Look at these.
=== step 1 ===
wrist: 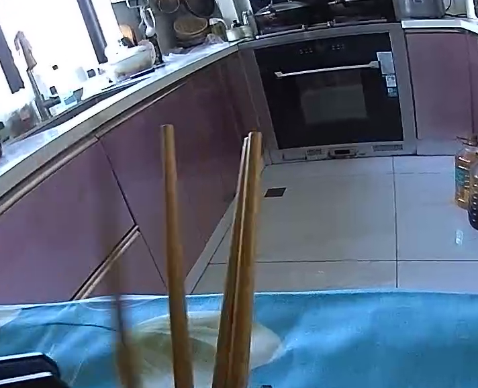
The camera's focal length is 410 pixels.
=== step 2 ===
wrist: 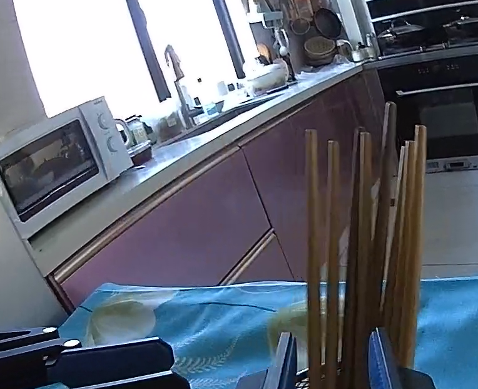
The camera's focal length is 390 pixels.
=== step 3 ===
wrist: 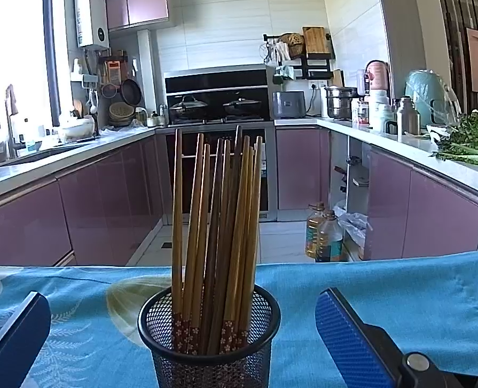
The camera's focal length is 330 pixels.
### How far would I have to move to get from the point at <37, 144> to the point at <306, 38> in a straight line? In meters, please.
2.28

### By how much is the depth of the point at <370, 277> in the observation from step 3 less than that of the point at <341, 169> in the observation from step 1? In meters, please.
1.86

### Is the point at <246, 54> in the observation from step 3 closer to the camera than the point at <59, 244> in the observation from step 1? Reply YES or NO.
NO

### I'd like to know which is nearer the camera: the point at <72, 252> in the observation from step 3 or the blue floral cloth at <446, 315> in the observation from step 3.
blue floral cloth at <446, 315> in the observation from step 3

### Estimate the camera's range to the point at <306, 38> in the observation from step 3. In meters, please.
2.61

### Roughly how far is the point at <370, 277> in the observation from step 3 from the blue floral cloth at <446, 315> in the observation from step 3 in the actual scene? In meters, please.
0.11

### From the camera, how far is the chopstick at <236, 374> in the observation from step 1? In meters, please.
0.12

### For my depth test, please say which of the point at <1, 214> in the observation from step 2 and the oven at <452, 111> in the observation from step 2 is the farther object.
oven at <452, 111> in the observation from step 2

